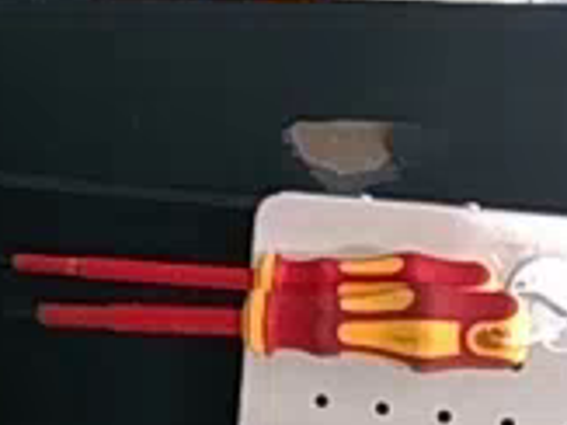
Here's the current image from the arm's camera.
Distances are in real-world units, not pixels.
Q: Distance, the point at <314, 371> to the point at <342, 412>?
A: 2.4 centimeters
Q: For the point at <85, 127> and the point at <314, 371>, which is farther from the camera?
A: the point at <85, 127>
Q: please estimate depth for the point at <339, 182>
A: 40.4 centimeters
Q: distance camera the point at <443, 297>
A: 26.7 centimeters
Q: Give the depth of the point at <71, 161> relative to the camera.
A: 42.6 centimeters
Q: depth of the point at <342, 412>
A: 35.9 centimeters
